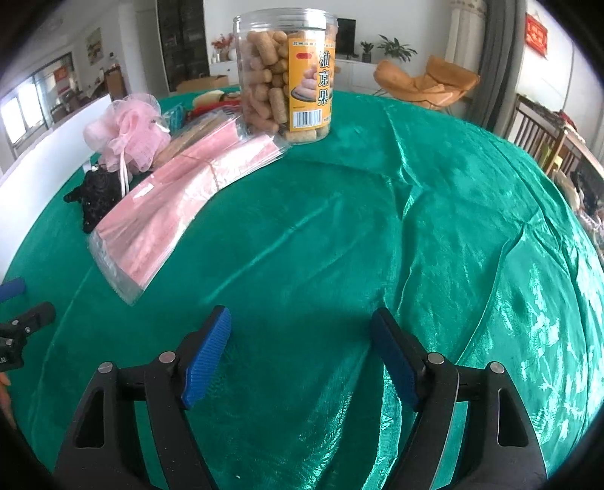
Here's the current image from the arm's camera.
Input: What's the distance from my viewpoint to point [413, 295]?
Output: 12.8 cm
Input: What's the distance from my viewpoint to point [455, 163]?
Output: 23.8 cm
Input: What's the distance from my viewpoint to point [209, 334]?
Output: 8.7 cm
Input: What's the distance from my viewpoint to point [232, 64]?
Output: 214.7 cm
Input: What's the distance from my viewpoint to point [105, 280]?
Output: 13.3 cm
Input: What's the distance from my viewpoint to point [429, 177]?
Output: 20.9 cm
